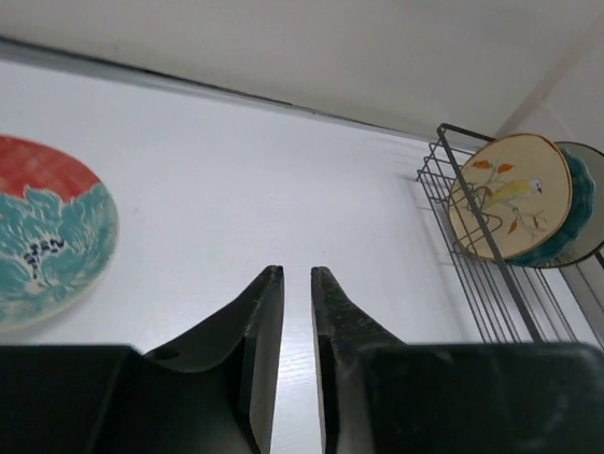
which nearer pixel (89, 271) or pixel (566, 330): pixel (89, 271)
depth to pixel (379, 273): 57.8 centimetres
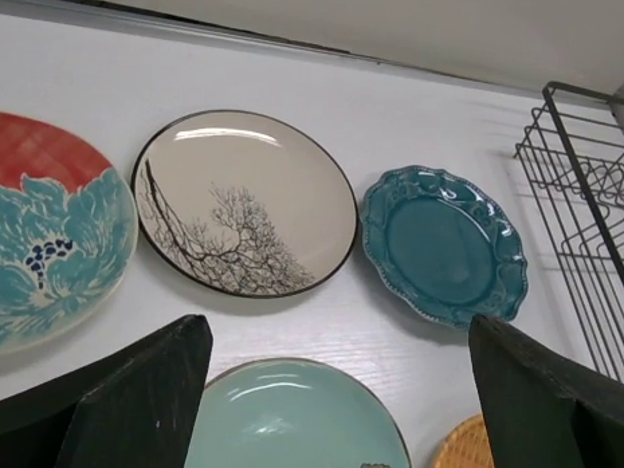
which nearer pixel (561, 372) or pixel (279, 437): pixel (561, 372)
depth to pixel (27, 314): 39.7 centimetres
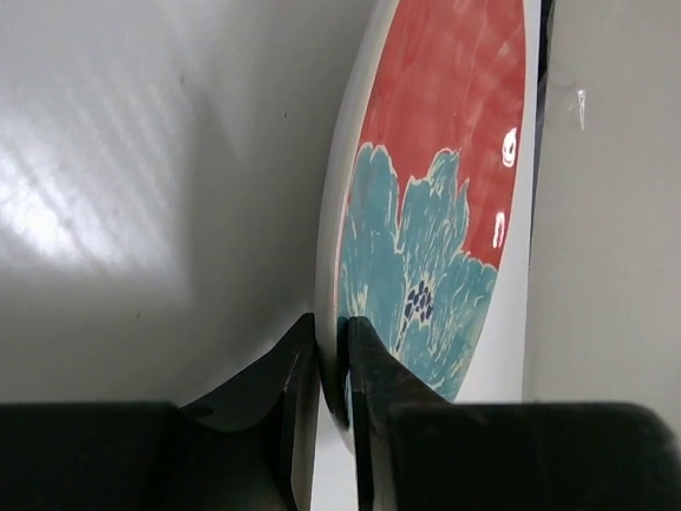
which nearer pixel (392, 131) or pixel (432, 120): pixel (392, 131)
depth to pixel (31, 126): 7.8 centimetres
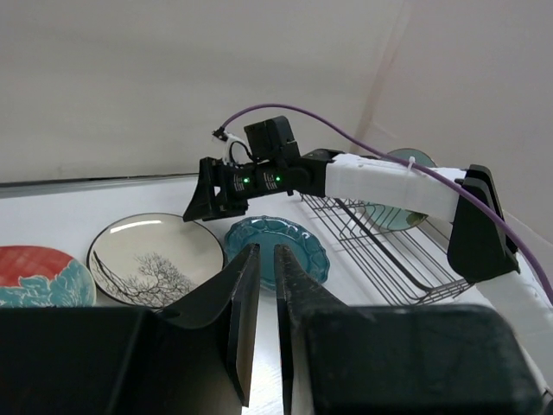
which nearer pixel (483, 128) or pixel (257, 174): pixel (257, 174)
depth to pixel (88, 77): 58.1 centimetres
